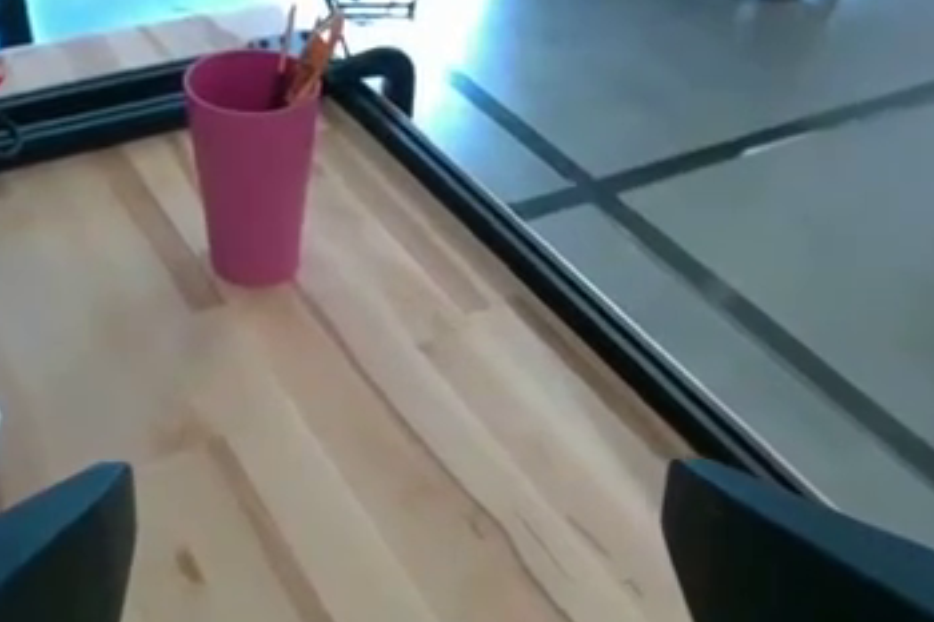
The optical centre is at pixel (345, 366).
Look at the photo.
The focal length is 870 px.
Prompt: Where would the pink cup be in the camera's coordinate system (x forward, y left, z up)? Give x, y, z in centimetres.
Response: (47.6, 4.8, 12.0)

